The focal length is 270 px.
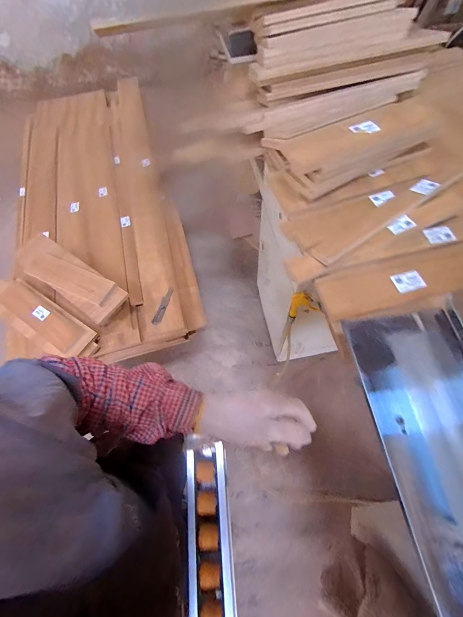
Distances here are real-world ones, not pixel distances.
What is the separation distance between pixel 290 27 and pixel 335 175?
17.06 inches

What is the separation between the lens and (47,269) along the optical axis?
100.0cm

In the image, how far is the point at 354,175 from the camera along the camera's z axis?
26.22 inches

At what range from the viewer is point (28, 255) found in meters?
1.008

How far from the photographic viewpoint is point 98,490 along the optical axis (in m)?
0.218

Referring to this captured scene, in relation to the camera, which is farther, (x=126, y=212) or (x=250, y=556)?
(x=126, y=212)

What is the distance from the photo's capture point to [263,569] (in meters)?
0.963

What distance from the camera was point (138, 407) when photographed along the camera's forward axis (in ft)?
1.155

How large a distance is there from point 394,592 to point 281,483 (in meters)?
0.712

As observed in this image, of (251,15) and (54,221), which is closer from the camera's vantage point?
(251,15)

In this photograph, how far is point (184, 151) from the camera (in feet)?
4.899

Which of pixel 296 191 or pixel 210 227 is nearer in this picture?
pixel 296 191

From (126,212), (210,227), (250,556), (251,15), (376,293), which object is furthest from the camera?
(210,227)

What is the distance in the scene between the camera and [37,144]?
4.938ft

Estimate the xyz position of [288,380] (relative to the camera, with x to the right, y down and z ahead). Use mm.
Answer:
(256, 324, 1222)

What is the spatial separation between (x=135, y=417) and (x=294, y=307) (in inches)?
22.86

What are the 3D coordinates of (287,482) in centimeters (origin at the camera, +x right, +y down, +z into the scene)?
(22.5, 69.4, 109.1)

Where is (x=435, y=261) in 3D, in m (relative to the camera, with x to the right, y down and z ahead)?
(0.430, -0.098, 0.575)

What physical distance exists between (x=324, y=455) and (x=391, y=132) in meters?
1.117

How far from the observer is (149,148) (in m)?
1.484

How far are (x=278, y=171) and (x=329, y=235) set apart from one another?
0.835ft

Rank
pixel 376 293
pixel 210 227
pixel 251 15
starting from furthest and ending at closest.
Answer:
1. pixel 210 227
2. pixel 251 15
3. pixel 376 293

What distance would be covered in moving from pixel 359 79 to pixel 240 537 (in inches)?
60.94
